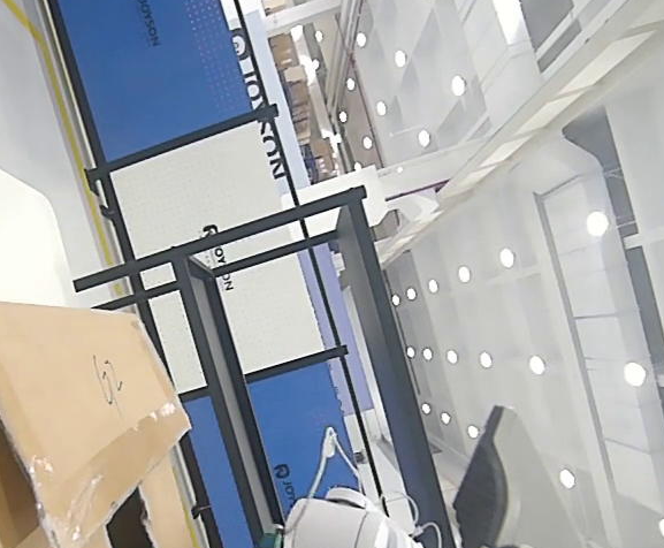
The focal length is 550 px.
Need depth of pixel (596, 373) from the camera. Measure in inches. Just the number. 225.8
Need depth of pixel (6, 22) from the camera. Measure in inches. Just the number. 108.9
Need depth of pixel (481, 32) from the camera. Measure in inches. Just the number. 218.2
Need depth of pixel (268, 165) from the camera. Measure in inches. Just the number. 129.2
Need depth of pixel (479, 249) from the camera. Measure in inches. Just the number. 260.0
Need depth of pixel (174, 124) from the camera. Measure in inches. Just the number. 130.1
